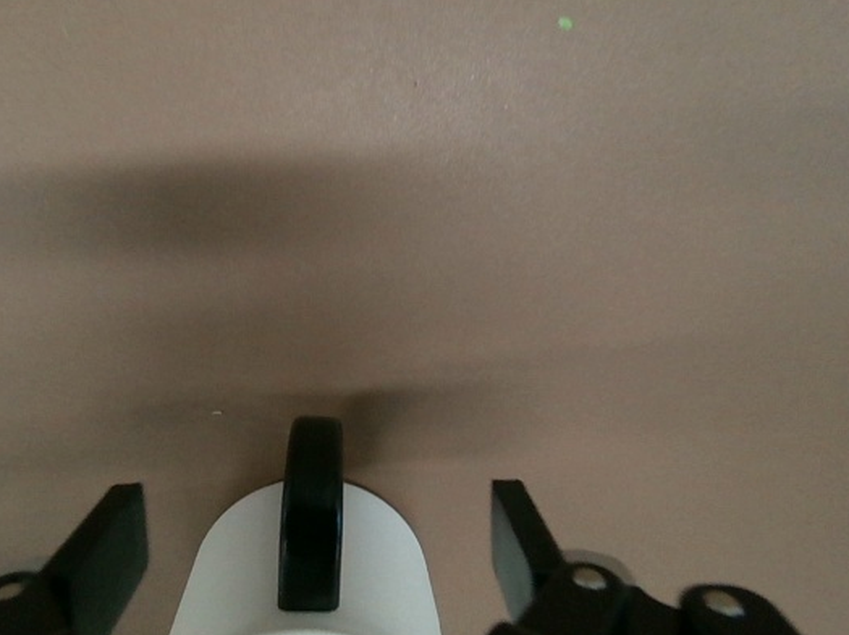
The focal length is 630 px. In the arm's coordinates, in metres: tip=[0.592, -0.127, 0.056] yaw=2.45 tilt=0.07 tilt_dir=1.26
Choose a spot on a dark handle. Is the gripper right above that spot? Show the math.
Dark handle: pixel (312, 509)
Spot straight below the gripper: (319, 486)
Gap right in the picture ~ -0.002 m
Gap up in the picture ~ -0.004 m
Picture right, in the arm's axes = (cos(yaw), sin(yaw)) = (cos(2.45), sin(2.45)) = (-0.770, 0.638)
Picture up, in the arm's axes = (-sin(yaw), cos(yaw)) = (-0.638, -0.770)
Move = gap right * picture right + gap up * picture up = -0.002 * (-0.770, 0.638) + (-0.004) * (-0.638, -0.770) = (0.004, 0.002) m
Goal = tip + move = (0.592, -0.127) + (0.004, 0.002) = (0.596, -0.125) m
Length of the move = sqrt(0.004**2 + 0.002**2) = 0.004 m
Lined up (within 0.02 m)? 0.004 < 0.02, so yes
